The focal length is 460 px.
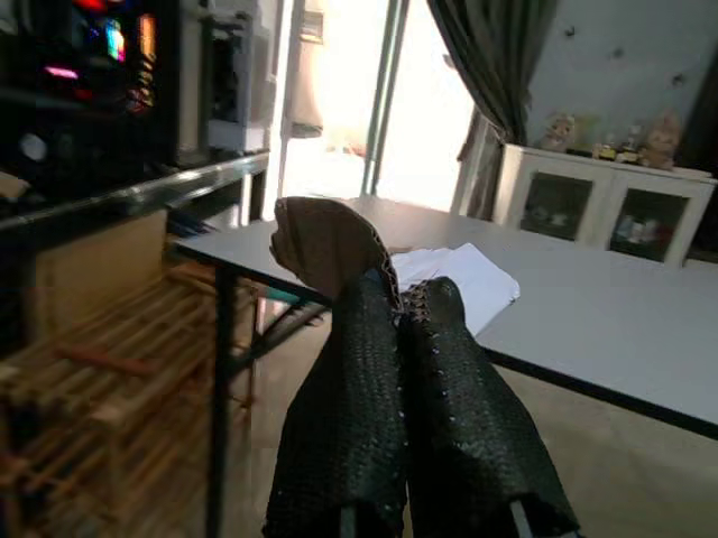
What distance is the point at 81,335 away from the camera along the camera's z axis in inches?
33.08

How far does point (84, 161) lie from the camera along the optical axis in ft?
3.137

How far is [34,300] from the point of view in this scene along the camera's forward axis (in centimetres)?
80.0

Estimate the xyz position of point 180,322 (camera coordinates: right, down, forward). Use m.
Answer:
(-0.367, 0.116, 0.922)

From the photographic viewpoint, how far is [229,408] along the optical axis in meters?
0.791

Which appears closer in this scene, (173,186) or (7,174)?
(7,174)

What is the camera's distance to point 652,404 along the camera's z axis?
45.1 cm

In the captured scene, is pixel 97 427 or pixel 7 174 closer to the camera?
pixel 97 427

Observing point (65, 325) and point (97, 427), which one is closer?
point (97, 427)

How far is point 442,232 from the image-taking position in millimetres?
955

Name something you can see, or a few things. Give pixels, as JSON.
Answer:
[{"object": "white tissue", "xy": [462, 280]}, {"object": "crumpled brown scrap", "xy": [330, 240]}]

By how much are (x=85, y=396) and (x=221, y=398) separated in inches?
8.07

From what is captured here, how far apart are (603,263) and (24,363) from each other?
3.554 ft

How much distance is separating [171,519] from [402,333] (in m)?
1.113

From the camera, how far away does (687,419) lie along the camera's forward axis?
441 mm

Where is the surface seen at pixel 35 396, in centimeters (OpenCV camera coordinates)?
(-50.8, 20.5, 70.2)

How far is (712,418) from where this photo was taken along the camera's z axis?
0.439 meters

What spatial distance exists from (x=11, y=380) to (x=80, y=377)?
100mm
